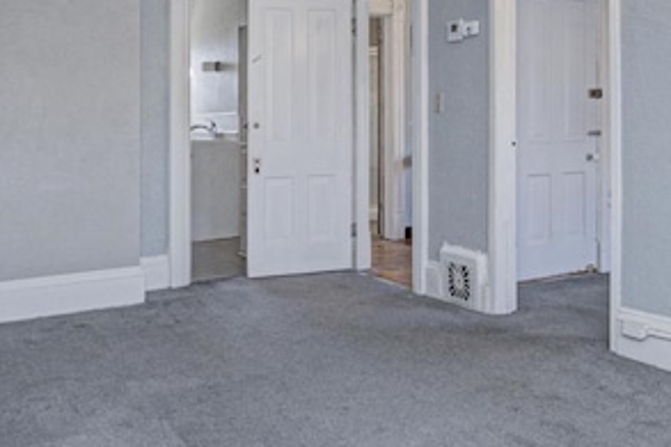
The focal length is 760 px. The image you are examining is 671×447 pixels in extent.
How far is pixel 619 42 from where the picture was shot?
343 centimetres

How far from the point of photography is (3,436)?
2.72 m

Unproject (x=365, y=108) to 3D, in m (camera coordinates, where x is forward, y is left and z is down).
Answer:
(5.45, -0.22, -0.84)

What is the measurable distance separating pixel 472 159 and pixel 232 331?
5.41ft

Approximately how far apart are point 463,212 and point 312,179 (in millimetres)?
1345

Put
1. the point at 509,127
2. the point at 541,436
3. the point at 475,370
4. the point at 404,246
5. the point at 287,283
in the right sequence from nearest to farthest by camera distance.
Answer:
the point at 541,436
the point at 475,370
the point at 509,127
the point at 287,283
the point at 404,246

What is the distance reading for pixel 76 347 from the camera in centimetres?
377

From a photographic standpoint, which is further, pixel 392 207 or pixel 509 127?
pixel 392 207

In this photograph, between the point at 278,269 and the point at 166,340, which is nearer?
the point at 166,340

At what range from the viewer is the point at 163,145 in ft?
16.3

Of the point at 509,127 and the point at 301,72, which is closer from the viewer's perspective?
the point at 509,127

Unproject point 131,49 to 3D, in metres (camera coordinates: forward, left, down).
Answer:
(4.47, 1.22, -1.05)

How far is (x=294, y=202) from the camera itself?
535 centimetres

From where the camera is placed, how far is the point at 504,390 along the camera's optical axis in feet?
10.2

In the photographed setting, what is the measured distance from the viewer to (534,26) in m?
5.14

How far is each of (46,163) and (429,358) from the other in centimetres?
241

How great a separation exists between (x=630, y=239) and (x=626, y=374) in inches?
23.9

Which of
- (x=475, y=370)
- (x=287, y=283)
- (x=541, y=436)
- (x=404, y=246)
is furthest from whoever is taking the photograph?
(x=404, y=246)

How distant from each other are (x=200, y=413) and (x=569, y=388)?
1.46 meters

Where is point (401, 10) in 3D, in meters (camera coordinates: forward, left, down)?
(6.93, -0.62, -2.00)

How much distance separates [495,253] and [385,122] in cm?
325

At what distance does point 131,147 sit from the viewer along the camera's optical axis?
4537mm

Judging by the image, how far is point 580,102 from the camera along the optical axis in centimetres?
538
